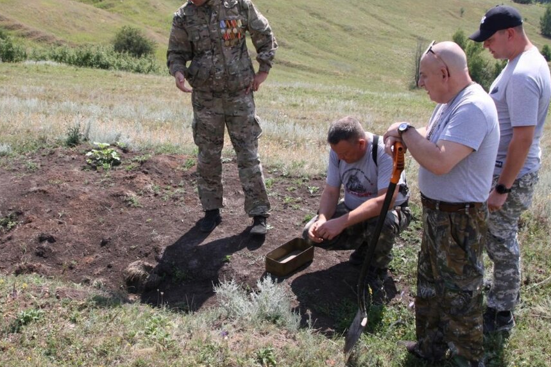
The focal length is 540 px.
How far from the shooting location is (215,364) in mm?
3436

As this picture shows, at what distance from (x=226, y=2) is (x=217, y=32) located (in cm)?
28

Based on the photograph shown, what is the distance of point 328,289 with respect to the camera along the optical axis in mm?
4488

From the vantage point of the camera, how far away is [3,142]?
7523 millimetres

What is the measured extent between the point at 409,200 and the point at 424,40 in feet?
224

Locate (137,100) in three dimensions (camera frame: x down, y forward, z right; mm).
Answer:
(-2292, 14827, -3820)

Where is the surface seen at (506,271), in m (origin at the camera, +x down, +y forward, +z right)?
(0.62, 3.90, 1.61)

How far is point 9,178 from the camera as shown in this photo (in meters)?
6.40

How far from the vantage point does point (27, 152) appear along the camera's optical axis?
7.20 metres

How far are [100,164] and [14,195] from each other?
109 cm

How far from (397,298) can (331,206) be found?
0.91 meters

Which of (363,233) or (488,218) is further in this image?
(363,233)

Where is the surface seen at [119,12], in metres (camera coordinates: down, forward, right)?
(-18.26, 56.66, -16.62)

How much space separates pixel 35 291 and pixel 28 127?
481 cm

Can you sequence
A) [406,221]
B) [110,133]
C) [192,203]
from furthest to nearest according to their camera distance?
[110,133] > [192,203] > [406,221]

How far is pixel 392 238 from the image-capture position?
14.4 feet

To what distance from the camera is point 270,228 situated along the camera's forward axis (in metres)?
5.37

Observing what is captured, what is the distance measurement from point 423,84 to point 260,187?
7.80 feet

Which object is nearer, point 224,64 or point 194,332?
point 194,332

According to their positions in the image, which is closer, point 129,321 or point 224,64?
point 129,321

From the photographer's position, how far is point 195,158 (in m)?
7.04

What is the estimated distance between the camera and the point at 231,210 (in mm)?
5816

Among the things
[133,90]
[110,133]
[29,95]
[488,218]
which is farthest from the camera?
[133,90]
